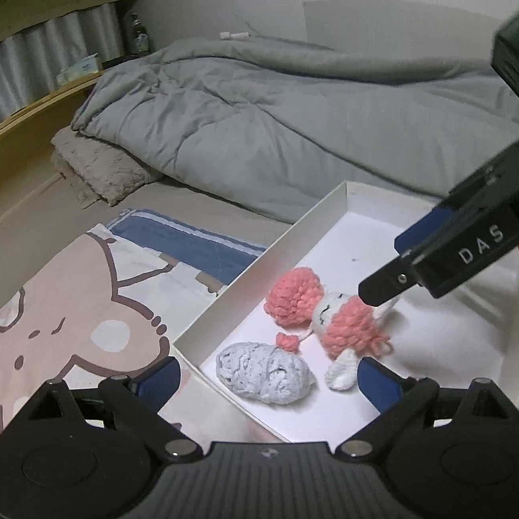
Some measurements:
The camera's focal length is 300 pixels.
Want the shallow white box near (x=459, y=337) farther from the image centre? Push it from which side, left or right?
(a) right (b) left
(b) left
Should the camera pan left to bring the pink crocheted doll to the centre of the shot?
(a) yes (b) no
(b) no
